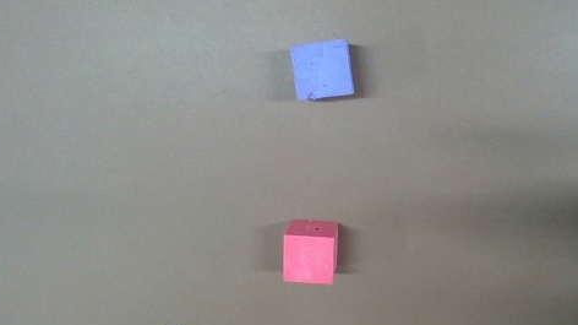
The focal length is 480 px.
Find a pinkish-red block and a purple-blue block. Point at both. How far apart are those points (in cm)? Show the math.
Pinkish-red block: at (310, 238), depth ≈ 55.4 cm
Purple-blue block: at (321, 63), depth ≈ 51.1 cm
Gap in the image plane ≈ 19.4 cm
Depth gap = 55.4 - 51.1 = 4.3 cm
Distance = √(gap in the image plane² + depth gap²) = √(19.4² + 4.3²) = 19.9 cm
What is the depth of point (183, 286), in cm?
63.3
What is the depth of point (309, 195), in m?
0.60
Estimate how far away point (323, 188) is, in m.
0.60
